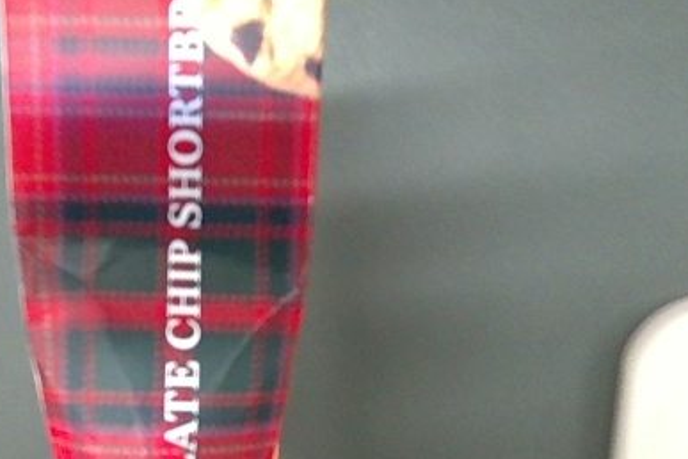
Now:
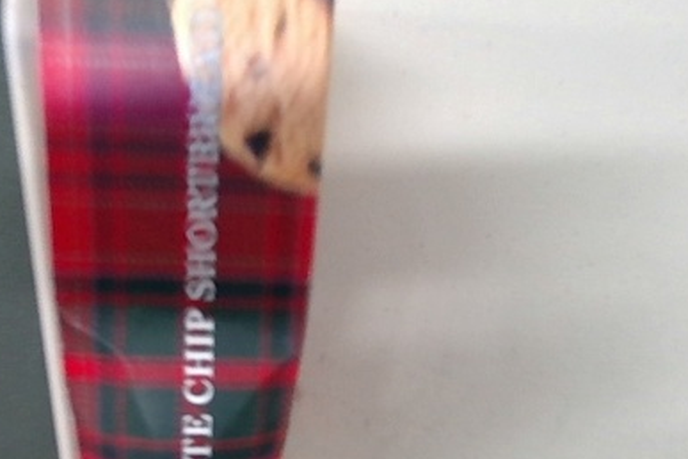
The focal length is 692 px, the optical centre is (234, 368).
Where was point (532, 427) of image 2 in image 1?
out of view
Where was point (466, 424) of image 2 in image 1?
out of view
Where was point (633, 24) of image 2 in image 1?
out of view
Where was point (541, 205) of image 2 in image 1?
out of view
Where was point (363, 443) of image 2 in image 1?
out of view
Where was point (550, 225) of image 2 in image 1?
out of view
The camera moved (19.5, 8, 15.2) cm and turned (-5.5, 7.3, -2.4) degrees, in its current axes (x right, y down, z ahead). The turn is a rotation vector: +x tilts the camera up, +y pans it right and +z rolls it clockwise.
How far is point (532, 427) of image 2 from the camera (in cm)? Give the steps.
In image 1: out of view, so can't triangulate
Depth by eye ≈ 20.8 cm
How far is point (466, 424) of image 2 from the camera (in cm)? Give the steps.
In image 1: out of view, so can't triangulate
Depth by eye ≈ 20.8 cm
